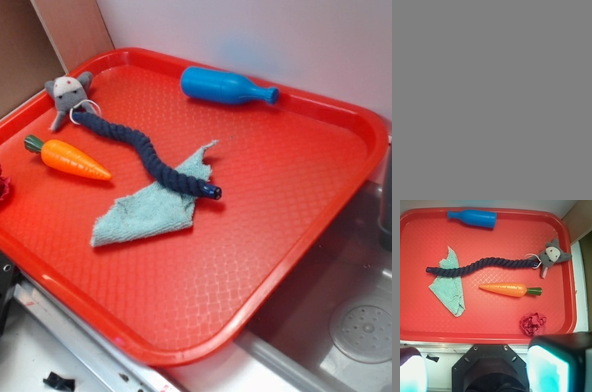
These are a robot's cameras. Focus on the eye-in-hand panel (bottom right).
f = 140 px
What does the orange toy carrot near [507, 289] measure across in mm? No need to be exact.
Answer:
28
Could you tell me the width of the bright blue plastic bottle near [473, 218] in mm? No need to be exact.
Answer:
32
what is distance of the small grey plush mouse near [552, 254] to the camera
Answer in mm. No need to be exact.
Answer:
268
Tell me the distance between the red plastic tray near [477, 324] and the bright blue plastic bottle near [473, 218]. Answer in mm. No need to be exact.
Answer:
226
